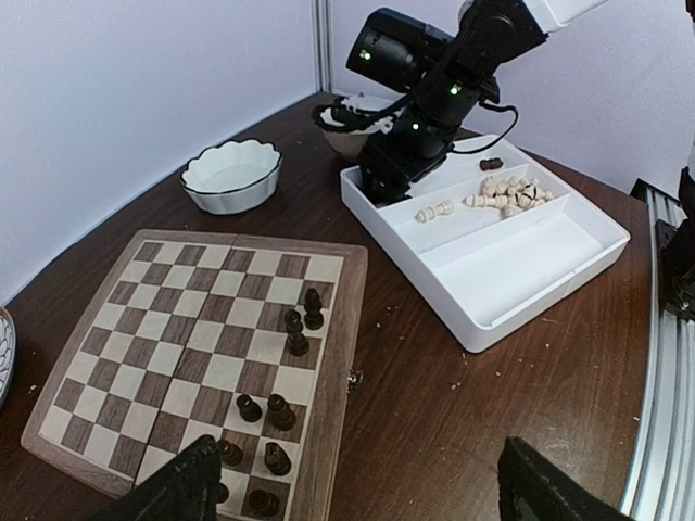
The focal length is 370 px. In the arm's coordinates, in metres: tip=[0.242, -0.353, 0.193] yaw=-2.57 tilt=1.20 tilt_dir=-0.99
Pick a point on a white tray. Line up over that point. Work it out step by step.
White tray: at (489, 270)
Going straight down, the gripper lands at: (363, 520)
Error right in the image ≈ 0.137 m
Error up in the image ≈ 0.239 m
Image right, in the arm's axes = (cos(yaw), sin(yaw)) = (cos(-2.57), sin(-2.57)) = (-0.841, -0.541)
Image up, in the arm's axes = (-sin(yaw), cos(yaw)) = (0.541, -0.841)
Move = error right × image right + error up × image up = 0.137 × (-0.841, -0.541) + 0.239 × (0.541, -0.841) = (0.014, -0.275) m
Target = tip + move = (0.242, -0.353) + (0.014, -0.275) = (0.256, -0.628) m
Distance to move = √(0.014² + (-0.275)²) = 0.275 m
Lined up to begin with (within 0.02 m)? 0.275 ≥ 0.02, so no
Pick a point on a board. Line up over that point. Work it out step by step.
Board: at (179, 333)
Going straight down, the gripper lands at: (363, 520)
Error right in the image ≈ -0.165 m
Error up in the image ≈ 0.142 m
Image right, in the arm's axes = (cos(yaw), sin(yaw)) = (cos(-2.57), sin(-2.57)) = (-0.841, -0.541)
Image up, in the arm's axes = (-sin(yaw), cos(yaw)) = (0.541, -0.841)
Move = error right × image right + error up × image up = -0.165 × (-0.841, -0.541) + 0.142 × (0.541, -0.841) = (0.216, -0.030) m
Target = tip + move = (0.242, -0.353) + (0.216, -0.030) = (0.458, -0.383) m
Distance to move = √(0.216² + (-0.030)²) = 0.218 m
Lined up to begin with (within 0.02 m)? 0.218 ≥ 0.02, so no
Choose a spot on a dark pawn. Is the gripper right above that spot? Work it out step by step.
Dark pawn: at (250, 409)
Going straight down, the gripper lands at: (363, 520)
Error right in the image ≈ -0.080 m
Error up in the image ≈ 0.071 m
Image right, in the arm's axes = (cos(yaw), sin(yaw)) = (cos(-2.57), sin(-2.57)) = (-0.841, -0.541)
Image up, in the arm's axes = (-sin(yaw), cos(yaw)) = (0.541, -0.841)
Move = error right × image right + error up × image up = -0.080 × (-0.841, -0.541) + 0.071 × (0.541, -0.841) = (0.106, -0.016) m
Target = tip + move = (0.242, -0.353) + (0.106, -0.016) = (0.348, -0.369) m
Distance to move = √(0.106² + (-0.016)²) = 0.107 m
Lined up (within 0.02 m)? 0.107 ≥ 0.02, so no
